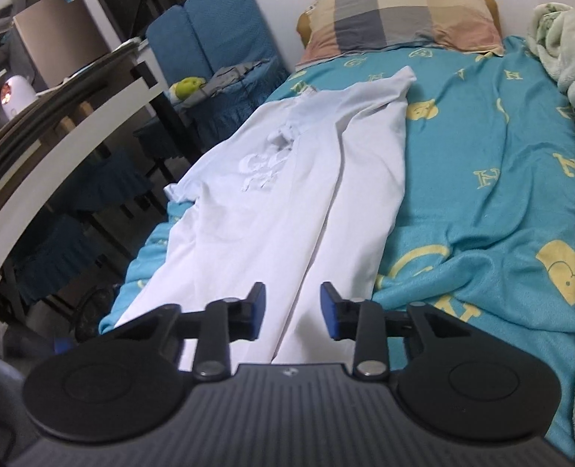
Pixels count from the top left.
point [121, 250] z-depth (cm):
114
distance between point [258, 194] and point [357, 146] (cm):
15
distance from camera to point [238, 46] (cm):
115
